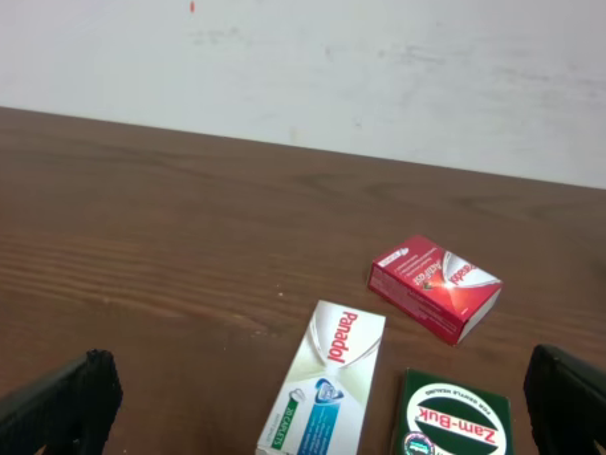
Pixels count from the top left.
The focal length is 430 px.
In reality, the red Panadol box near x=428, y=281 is 88 millimeters wide.
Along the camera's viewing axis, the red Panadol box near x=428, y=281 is 343 millimeters out.
